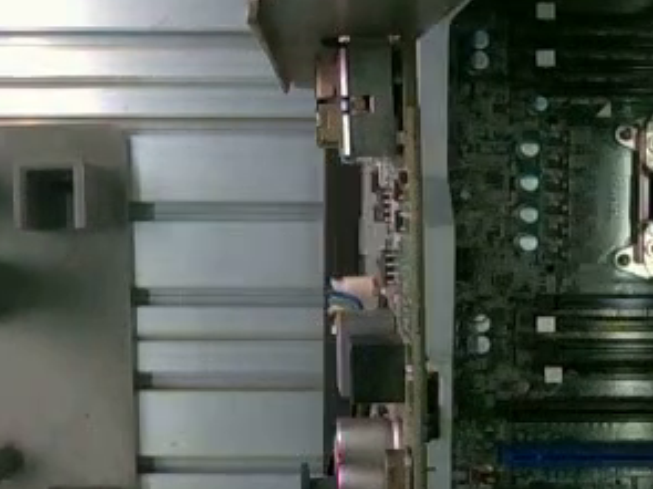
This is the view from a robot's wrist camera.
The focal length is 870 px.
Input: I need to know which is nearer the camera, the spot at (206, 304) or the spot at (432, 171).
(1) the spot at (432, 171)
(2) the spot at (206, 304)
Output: (1)
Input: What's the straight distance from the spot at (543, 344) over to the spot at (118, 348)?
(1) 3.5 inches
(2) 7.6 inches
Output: (2)
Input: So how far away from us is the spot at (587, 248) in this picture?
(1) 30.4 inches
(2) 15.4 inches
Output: (2)
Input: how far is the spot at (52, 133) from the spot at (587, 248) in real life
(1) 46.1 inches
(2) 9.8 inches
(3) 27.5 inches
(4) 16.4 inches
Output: (2)
